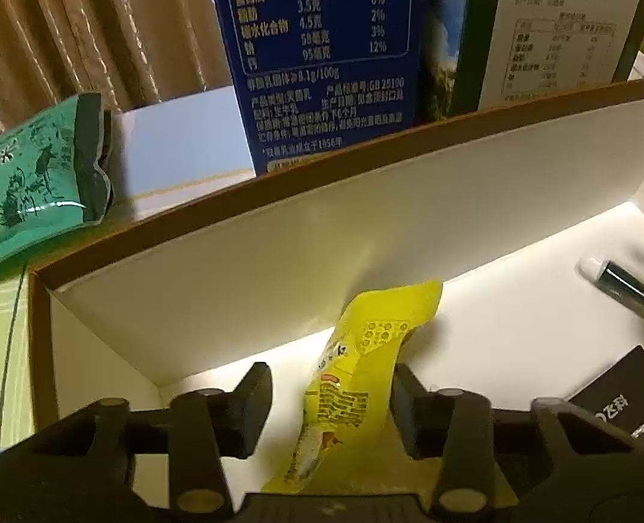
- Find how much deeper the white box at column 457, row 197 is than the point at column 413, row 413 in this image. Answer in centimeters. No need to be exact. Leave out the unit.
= 8
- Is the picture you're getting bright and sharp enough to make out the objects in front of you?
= Yes, it's a little soft and grainy, but the light is good enough to make out the objects clearly.
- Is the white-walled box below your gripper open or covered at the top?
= It's open at the top, so I can see inside it.
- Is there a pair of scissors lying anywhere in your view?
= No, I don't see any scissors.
